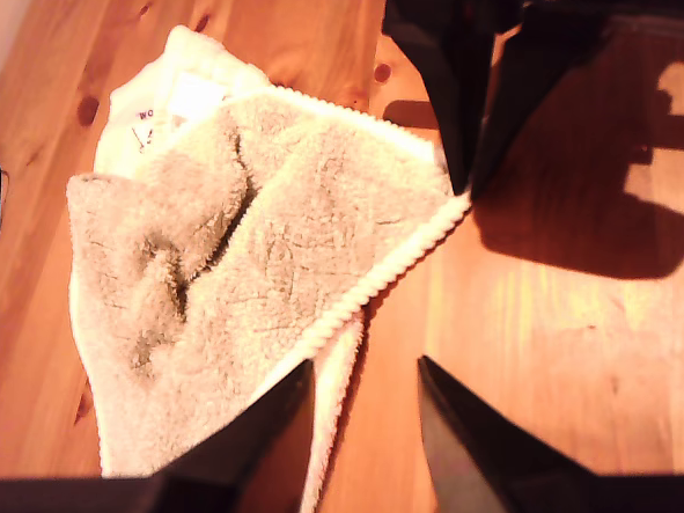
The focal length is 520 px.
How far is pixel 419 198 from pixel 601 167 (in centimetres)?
8.2

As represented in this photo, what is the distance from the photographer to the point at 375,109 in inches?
12.12

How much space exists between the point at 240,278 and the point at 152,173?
0.312 ft

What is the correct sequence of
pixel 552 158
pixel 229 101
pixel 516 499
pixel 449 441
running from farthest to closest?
1. pixel 229 101
2. pixel 552 158
3. pixel 449 441
4. pixel 516 499

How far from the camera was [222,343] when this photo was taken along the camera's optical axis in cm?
25.6

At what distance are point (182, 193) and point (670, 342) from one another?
231 millimetres

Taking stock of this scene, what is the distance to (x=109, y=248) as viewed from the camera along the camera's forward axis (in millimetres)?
275

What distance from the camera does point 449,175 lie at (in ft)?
0.822

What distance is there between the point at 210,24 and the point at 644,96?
333 mm

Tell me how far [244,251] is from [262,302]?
0.026m

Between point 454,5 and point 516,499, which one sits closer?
point 516,499

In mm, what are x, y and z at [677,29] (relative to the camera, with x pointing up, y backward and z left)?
(76, -174, -112)

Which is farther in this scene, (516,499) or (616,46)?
(616,46)

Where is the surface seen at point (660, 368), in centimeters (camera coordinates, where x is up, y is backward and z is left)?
(-4.1, -18.9, -11.6)

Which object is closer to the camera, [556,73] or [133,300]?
[556,73]

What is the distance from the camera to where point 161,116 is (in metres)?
0.388

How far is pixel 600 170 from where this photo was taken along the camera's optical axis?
0.228 m

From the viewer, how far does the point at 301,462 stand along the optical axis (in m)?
0.113

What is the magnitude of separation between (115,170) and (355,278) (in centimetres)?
25.5

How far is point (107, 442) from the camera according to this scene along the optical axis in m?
0.293

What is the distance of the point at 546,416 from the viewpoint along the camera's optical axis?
20.2 cm

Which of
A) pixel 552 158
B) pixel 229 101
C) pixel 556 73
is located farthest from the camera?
pixel 229 101

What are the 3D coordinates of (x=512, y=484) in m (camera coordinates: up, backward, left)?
(-0.032, -0.074, -0.024)
